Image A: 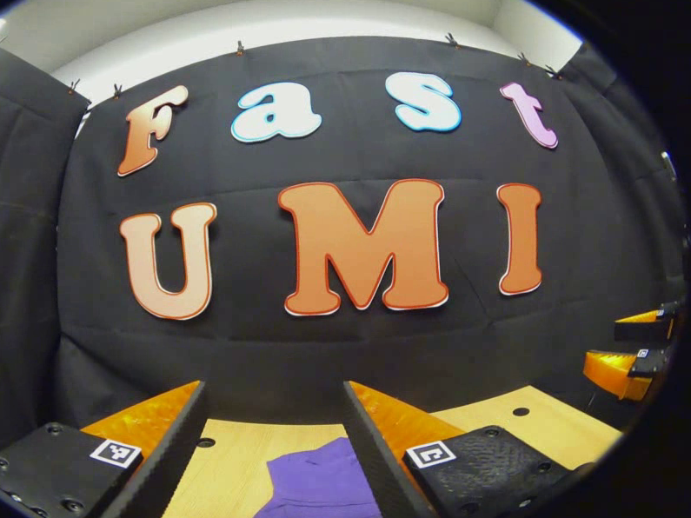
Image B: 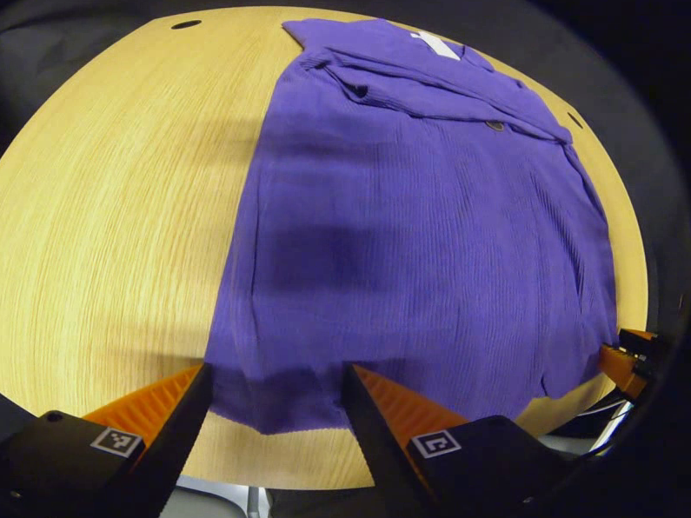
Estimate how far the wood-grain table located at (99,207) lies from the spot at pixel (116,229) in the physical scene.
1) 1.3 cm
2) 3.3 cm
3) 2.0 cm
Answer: 2
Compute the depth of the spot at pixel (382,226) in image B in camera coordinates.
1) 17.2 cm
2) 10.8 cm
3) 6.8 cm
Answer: 1
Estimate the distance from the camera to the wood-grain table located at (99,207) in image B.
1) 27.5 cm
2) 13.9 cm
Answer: 2
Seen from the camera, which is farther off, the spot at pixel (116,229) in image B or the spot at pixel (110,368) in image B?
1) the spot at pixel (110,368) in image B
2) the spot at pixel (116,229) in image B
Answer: 2
